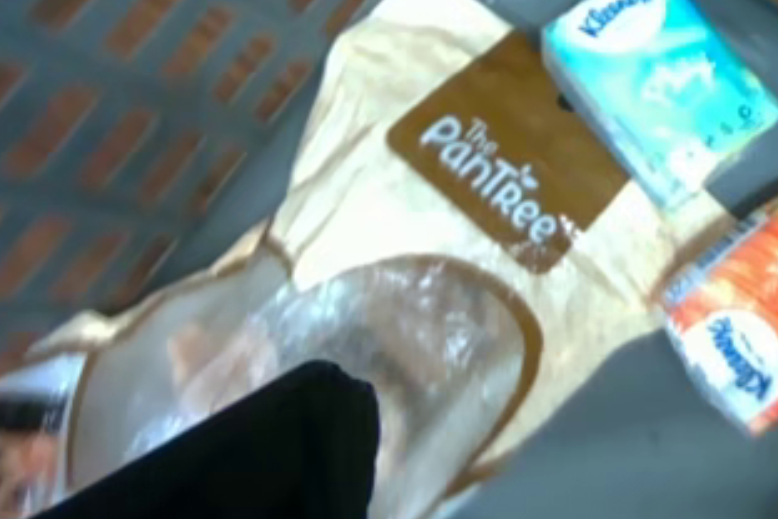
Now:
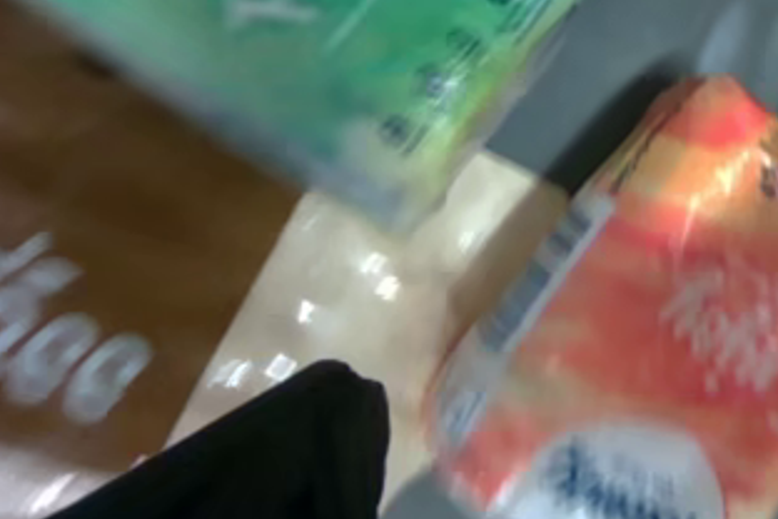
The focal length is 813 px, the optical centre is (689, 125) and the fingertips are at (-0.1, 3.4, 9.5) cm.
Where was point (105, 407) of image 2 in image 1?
[541, 239]
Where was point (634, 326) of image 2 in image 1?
[766, 272]
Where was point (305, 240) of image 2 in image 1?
[624, 202]
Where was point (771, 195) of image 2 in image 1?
out of view
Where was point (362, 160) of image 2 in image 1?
[673, 164]
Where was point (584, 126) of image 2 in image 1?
[751, 192]
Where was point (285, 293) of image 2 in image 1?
[611, 222]
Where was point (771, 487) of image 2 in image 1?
out of view
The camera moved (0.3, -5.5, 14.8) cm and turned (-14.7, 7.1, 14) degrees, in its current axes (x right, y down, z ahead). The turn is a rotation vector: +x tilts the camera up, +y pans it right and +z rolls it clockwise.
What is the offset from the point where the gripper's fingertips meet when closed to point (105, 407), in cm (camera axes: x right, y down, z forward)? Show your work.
Match in image 1: (541, 239)
Lens distortion: small
Corrected for the turn = (541, 239) rotated by (14.7, -7.1, -14) degrees = (444, 77)
Disparity in x = 444 - 105 = 339 px
Pixels from centre = 444 - 689 = -245 px
Depth = (focal length × move right - pixels from centre × move ahead) / disparity = (813 × 0.3 - (-245) × 14.8) / 339 = (243.9 - (-3626)) / 339 = 3869.9 / 339 = 11.4 cm
Right of the camera = (x - centre x) × depth / focal length = (105 - 689) × 11.4 / 813 = -8.2 cm
Down from the camera = (y - centre y) × depth / focal length = (407 - 125) × 11.4 / 813 = 4.0 cm
From the fingertips = (right, down, depth) - fingertips = (-8.2, 4.0, 11.4) - (-0.1, 3.4, 9.5) = (-8.1, 0.6, 1.9) cm
Is that point where the fingertips would close? no
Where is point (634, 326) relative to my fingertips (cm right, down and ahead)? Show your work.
Match in image 1: (766, 272)
Lens distortion: small
Corrected for the turn = (766, 272) rotated by (14.7, -7.1, -14) degrees = (673, 53)
Disparity in y = 53 - 326 = -273 px
Pixels from centre = 53 - 125 = -72 px
Depth = (focal length × move down - pixels from centre × move ahead) / disparity = (813 × (-5.5) - (-72) × 14.8) / (-273) = (-4471.5 - (-1065.6)) / (-273) = -3405.9 / (-273) = 12.5 cm
Right of the camera = (x - centre x) × depth / focal length = (634 - 689) × 12.5 / 813 = -0.8 cm
Down from the camera = (y - centre y) × depth / focal length = (326 - 125) × 12.5 / 813 = 3.1 cm
From the fingertips = (right, down, depth) - fingertips = (-0.8, 3.1, 12.5) - (-0.1, 3.4, 9.5) = (-0.7, -0.3, 3.0) cm
Is that point where the fingertips would close? no
